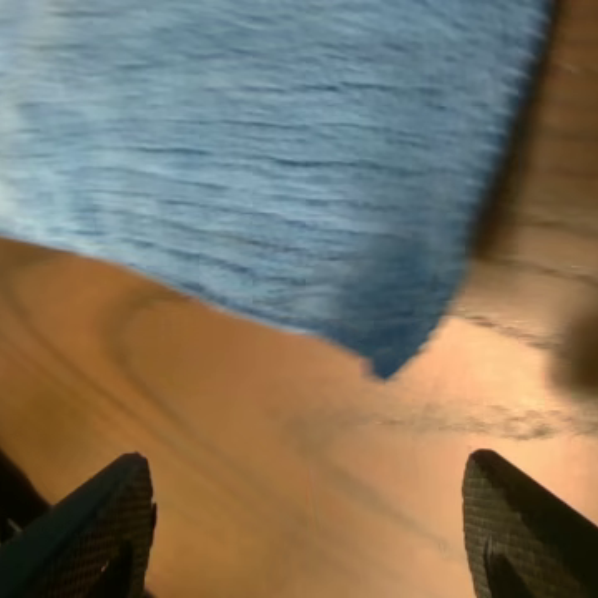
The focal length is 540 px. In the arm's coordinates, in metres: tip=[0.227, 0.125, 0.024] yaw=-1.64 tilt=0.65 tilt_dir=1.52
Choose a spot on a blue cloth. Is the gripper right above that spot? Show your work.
Blue cloth: pixel (245, 147)
Going straight down, the gripper lands at: (406, 391)
Error right in the image ~ -0.044 m
Error up in the image ~ 0.051 m
Image right, in the arm's axes = (cos(yaw), sin(yaw)) = (cos(-1.64), sin(-1.64)) = (-0.069, -0.998)
Image up, in the arm's axes = (-sin(yaw), cos(yaw)) = (0.998, -0.069)
Move = error right * image right + error up * image up = -0.044 * (-0.069, -0.998) + 0.051 * (0.998, -0.069) = (0.054, 0.040) m
New position = tip + move = (0.227, 0.125) + (0.054, 0.040) = (0.281, 0.165) m
Distance to move = sqrt(0.054**2 + 0.040**2) = 0.067 m
Lined up (within 0.02 m)? 0.067 >= 0.02, so no
